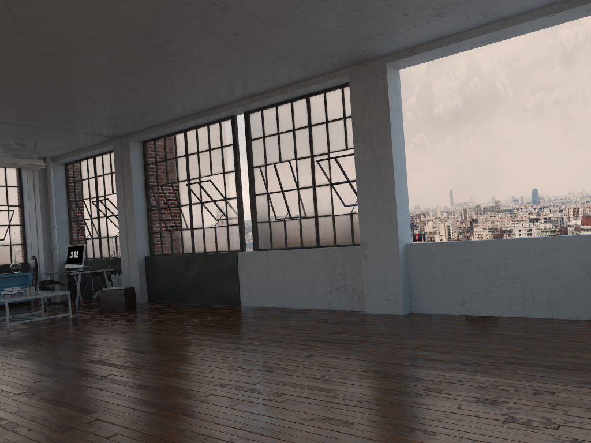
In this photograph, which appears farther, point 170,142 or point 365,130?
point 170,142

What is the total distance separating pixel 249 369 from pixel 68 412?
4.62 ft

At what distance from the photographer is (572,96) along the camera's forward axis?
25850mm

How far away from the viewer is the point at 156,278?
980cm

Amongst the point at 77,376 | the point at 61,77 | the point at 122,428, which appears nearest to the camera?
the point at 122,428

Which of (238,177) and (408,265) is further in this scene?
(238,177)

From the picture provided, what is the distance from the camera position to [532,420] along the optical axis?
2.74 meters

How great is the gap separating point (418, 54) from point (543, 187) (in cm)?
2509

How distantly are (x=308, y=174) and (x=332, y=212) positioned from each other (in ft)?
2.37

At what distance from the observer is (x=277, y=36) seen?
5.54 metres

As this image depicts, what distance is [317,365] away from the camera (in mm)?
4233

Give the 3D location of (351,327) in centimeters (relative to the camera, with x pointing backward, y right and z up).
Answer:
(-580, 63, -105)

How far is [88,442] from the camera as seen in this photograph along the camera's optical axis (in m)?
2.89

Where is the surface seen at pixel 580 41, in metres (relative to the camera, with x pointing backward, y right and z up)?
(-25.05, 13.97, 9.50)

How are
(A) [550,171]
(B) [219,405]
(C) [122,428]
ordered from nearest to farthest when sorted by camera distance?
(C) [122,428] → (B) [219,405] → (A) [550,171]

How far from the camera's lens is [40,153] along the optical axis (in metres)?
11.0

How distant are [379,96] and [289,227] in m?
2.46

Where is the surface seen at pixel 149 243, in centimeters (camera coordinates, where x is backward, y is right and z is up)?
(-1010, -288, -15)

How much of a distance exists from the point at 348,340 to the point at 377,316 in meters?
1.41

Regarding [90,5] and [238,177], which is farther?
[238,177]

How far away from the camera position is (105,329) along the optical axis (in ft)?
22.8

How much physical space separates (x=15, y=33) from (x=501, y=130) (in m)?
29.5

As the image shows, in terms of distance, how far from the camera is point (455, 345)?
15.1 feet
